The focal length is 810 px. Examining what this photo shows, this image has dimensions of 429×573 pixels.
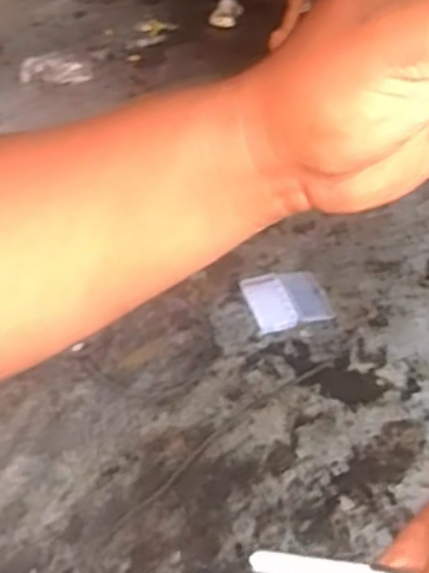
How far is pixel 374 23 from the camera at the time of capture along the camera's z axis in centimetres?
24.5

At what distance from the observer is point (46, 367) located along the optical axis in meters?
2.116

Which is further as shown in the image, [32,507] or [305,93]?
[32,507]

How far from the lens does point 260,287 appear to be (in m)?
2.292

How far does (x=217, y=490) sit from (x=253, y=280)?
66.7cm

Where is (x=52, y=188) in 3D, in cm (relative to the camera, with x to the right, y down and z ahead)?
(-6.2, -4.0, 32.7)

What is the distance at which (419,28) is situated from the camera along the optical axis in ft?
0.792

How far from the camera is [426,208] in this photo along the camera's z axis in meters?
2.556

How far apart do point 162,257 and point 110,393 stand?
5.731 feet

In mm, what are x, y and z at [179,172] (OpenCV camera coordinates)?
(-13, -44, 307)

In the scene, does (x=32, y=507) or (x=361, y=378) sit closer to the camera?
(x=32, y=507)

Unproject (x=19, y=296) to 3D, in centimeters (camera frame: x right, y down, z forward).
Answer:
(-7.7, 0.2, 34.7)

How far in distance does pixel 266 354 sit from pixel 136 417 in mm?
359

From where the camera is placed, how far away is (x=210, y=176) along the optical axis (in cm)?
30.3

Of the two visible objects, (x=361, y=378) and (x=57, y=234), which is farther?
(x=361, y=378)

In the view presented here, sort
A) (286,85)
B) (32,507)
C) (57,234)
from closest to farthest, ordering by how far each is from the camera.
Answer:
(286,85) → (57,234) → (32,507)

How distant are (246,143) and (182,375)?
5.932ft

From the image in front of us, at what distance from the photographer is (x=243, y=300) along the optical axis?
2.279m

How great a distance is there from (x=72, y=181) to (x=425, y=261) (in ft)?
7.144

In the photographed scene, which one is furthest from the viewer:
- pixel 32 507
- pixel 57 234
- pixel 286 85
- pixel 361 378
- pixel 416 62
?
pixel 361 378

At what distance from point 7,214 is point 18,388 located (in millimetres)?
1789

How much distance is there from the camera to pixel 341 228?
250.5cm

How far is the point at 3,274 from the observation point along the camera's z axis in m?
0.342
